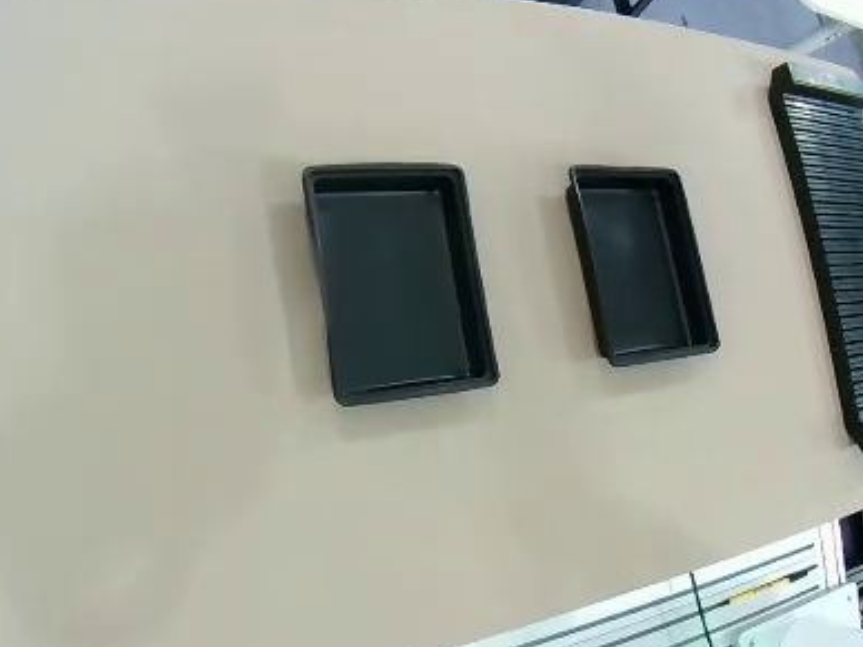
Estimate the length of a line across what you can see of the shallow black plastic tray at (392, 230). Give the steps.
True size: about 12.8 cm
Edges: (322, 288), (476, 266)
Apparent size = sqrt((476 - 322)^2 + (288 - 266)^2) = 156 px
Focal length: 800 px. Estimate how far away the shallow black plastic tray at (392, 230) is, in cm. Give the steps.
Depth = focal length * true size / apparent size = 800 * 12.8 / 156 = 65.6 cm
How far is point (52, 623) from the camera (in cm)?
50.3
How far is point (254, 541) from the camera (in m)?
0.57
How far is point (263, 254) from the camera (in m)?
0.59
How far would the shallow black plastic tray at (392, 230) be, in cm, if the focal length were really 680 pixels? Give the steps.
Depth = focal length * true size / apparent size = 680 * 12.8 / 156 = 55.8 cm
